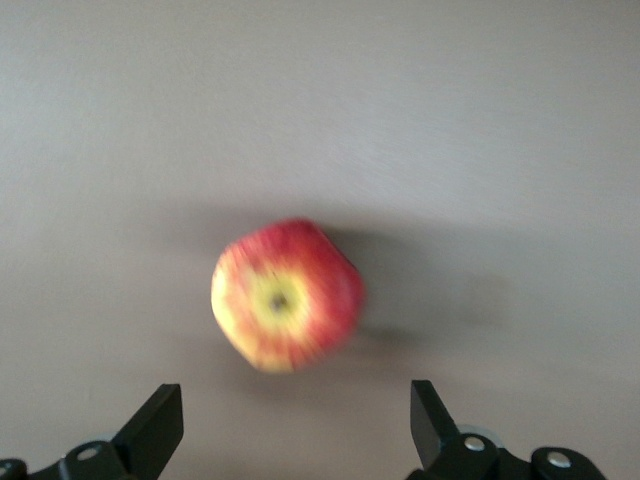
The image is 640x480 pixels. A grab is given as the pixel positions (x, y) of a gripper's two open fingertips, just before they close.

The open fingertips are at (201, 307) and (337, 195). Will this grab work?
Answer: Yes

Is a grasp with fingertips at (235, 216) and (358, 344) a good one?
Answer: Yes

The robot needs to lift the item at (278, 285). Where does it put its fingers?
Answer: [[221, 232], [365, 335]]

